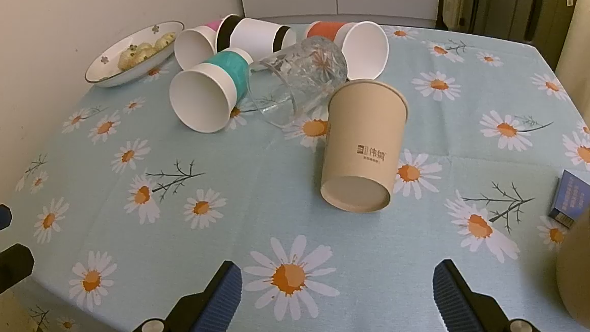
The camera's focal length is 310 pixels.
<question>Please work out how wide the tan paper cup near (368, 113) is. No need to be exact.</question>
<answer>0.05 m</answer>
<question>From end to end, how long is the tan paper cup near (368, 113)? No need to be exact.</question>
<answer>0.10 m</answer>
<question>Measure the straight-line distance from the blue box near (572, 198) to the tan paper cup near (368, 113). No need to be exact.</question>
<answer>0.20 m</answer>
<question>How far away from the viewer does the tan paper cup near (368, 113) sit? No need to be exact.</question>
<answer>0.22 m</answer>
